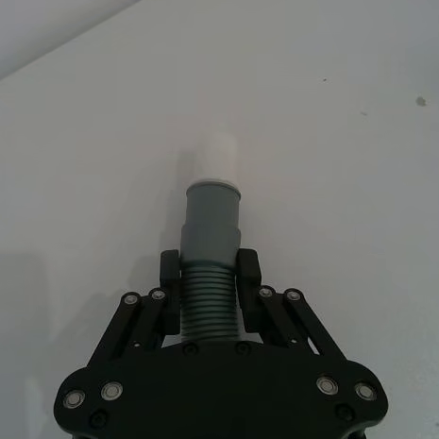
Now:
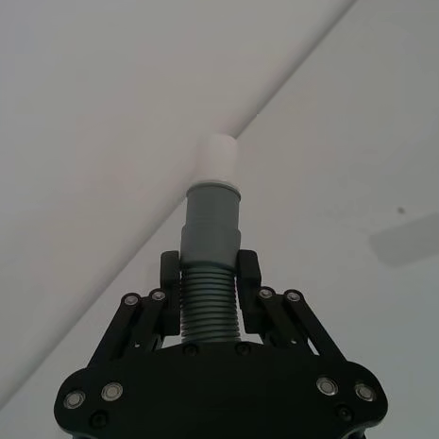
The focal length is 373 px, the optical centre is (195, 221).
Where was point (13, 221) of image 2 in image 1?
out of view
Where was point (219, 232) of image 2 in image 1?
moved
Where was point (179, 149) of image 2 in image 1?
out of view
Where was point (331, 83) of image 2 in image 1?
out of view
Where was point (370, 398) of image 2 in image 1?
on the gripper
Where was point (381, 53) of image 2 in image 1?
out of view
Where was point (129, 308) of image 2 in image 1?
on the gripper
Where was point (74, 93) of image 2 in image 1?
out of view
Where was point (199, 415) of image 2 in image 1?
on the gripper
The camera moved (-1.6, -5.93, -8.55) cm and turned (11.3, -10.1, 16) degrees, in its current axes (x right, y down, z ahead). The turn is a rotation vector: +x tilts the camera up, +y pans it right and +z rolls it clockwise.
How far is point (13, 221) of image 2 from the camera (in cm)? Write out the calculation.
Match in image 1: out of view, so can't triangulate
Depth ~ 27.8 cm
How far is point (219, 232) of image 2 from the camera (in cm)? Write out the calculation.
Match in image 1: it moved, so can't triangulate
Depth ~ 16.2 cm
